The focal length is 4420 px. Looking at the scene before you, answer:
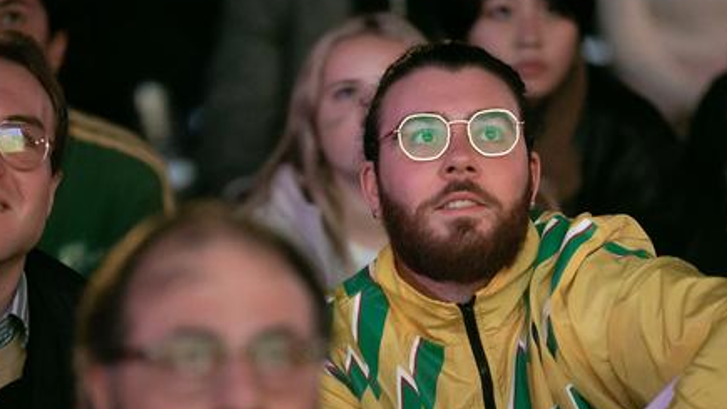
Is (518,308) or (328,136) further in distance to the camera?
(328,136)

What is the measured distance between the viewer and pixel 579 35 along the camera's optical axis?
11.0 metres

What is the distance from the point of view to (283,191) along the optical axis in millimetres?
10753

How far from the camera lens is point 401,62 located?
8.36m

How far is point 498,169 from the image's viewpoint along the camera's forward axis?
7.98 m

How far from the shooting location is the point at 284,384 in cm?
534

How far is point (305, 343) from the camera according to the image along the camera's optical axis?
5407 millimetres

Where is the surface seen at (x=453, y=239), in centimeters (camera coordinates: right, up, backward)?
(16, -6, -795)

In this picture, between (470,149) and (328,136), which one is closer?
(470,149)

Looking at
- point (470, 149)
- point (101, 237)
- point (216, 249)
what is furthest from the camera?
point (101, 237)

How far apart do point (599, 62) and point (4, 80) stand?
3872mm

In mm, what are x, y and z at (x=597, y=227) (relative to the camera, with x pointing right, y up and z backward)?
(436, -44, -8238)

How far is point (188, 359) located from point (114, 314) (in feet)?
0.49

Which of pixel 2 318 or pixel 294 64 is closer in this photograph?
pixel 2 318

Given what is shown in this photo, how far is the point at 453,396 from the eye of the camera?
8.01 metres

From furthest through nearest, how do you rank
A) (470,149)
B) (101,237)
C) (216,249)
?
(101,237), (470,149), (216,249)

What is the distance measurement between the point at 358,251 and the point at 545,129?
610mm

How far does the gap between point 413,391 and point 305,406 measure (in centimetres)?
266

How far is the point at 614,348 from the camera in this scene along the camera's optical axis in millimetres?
7963

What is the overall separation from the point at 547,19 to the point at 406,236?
9.81ft

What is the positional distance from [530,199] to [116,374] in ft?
9.38

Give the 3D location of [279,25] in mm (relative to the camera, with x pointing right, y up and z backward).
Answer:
(-222, 475, -11756)

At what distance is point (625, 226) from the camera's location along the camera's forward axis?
27.6ft
